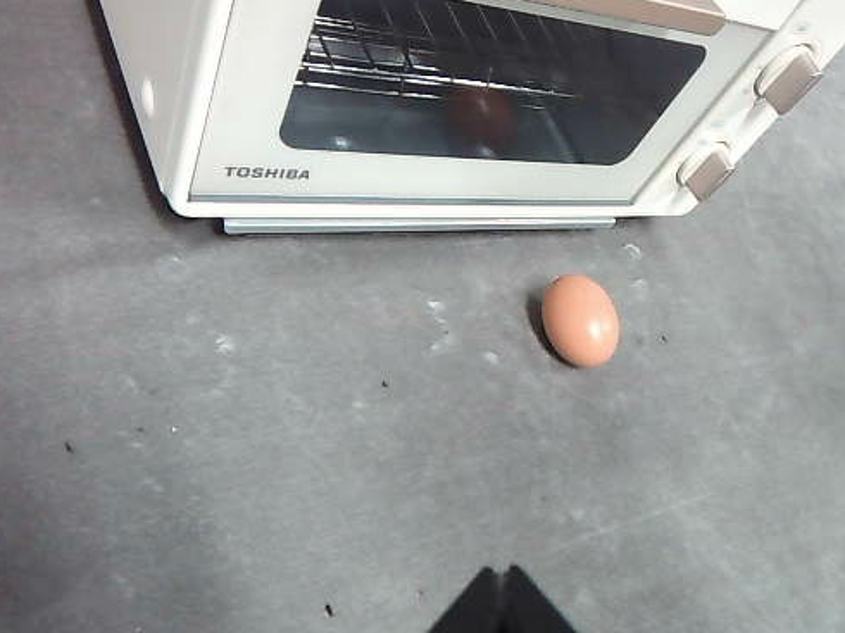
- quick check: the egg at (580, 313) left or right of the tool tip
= right
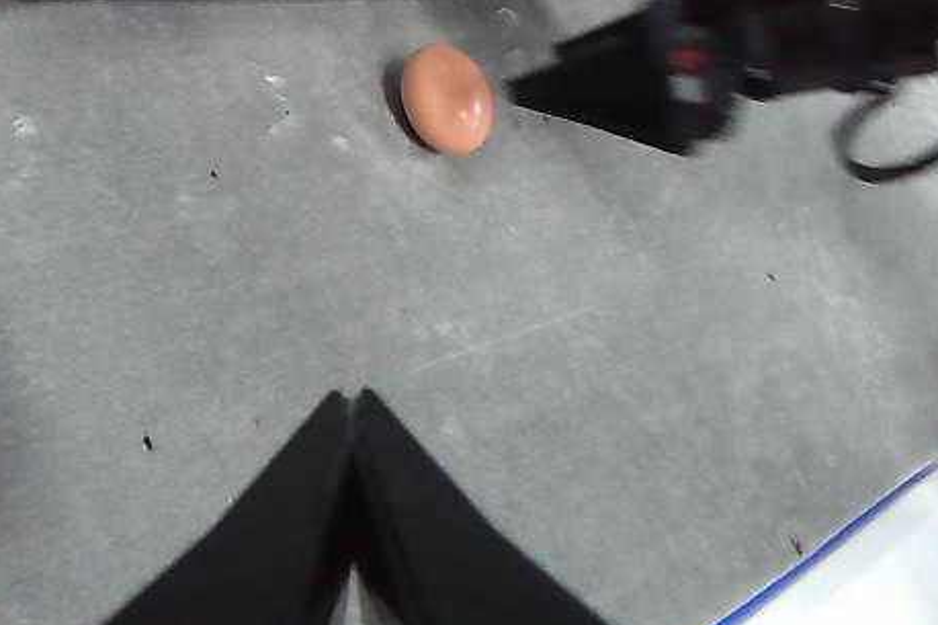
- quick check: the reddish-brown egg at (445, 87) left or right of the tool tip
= right
